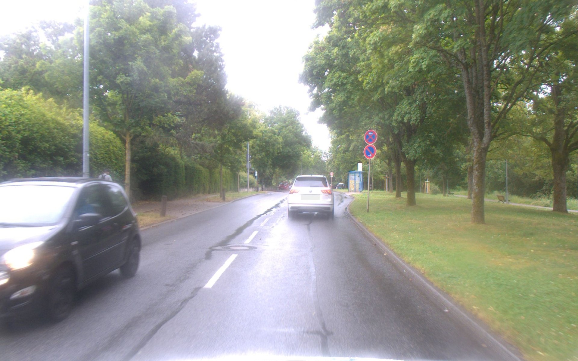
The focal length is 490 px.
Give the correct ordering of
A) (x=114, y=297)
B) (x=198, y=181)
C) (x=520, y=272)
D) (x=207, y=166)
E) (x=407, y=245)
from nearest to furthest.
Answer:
(x=114, y=297), (x=520, y=272), (x=407, y=245), (x=198, y=181), (x=207, y=166)

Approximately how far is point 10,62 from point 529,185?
51.1m

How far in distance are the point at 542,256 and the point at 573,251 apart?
68 cm

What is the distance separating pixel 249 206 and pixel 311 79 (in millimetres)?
7184

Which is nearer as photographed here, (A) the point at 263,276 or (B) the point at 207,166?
(A) the point at 263,276

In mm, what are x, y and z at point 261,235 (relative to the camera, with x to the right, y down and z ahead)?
(-846, 1457, 12794)

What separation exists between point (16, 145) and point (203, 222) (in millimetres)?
5861

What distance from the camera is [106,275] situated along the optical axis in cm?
622

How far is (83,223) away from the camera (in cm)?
597

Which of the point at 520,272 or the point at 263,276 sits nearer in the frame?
the point at 520,272

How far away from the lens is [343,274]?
765cm

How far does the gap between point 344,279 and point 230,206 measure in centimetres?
1882

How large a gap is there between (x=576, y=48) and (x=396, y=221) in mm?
6888

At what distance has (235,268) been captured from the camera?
8.04 m

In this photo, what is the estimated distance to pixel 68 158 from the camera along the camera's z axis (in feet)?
54.5

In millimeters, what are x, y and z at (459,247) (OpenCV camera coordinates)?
(3286, 1312, 9623)

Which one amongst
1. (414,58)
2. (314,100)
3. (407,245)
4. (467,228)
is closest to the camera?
(407,245)

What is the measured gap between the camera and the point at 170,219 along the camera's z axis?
680 inches

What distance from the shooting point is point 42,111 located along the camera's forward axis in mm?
15516

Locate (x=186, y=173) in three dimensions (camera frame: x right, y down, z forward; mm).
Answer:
(-7158, -235, 32311)

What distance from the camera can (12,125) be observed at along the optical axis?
42.3ft

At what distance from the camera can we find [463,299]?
586 cm

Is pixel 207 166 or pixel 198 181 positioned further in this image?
pixel 207 166
